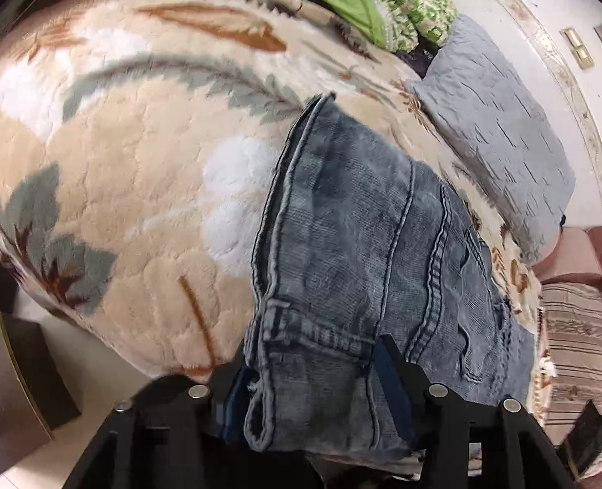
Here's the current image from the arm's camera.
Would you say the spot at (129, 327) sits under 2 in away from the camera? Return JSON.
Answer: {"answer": false}
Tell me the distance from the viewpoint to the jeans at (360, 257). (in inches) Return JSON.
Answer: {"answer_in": 4.6}
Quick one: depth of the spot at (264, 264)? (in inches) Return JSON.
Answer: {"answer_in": 3.9}
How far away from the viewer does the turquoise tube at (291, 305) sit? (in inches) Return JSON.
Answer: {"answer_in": null}
